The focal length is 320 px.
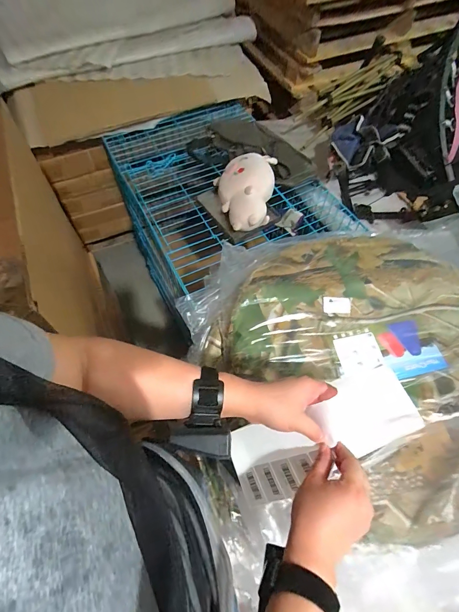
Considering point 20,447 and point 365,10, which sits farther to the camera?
point 365,10

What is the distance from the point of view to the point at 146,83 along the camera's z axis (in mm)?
1290

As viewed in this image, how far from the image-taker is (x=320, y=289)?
0.622m

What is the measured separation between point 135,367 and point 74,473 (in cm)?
16.1

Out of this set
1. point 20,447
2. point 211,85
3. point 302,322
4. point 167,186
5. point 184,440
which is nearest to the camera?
point 20,447

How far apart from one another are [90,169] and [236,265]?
3.081 feet

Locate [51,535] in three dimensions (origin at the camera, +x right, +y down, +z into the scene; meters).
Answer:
(-0.093, 0.120, 0.166)

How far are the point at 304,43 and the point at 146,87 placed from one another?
2.534 feet

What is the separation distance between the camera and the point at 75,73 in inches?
48.88

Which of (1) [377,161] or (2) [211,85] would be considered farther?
(2) [211,85]

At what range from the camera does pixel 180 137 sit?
122.1 centimetres

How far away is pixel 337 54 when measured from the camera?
5.026ft

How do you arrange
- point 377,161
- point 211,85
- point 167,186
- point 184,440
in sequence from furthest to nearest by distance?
1. point 211,85
2. point 377,161
3. point 167,186
4. point 184,440

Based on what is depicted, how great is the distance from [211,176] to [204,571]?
1.029m

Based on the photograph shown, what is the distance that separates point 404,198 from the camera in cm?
115.4

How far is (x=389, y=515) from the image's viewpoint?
46.8 cm

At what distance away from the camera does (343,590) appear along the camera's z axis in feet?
1.517

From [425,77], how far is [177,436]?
1.598 meters

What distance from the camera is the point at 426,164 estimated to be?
3.624ft

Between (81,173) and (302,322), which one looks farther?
(81,173)

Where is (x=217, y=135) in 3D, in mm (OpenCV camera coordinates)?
(-43, -619, 1150)

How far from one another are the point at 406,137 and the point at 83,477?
4.618 feet

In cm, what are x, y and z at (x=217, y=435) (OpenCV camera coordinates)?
(-1.3, 14.6, 35.7)
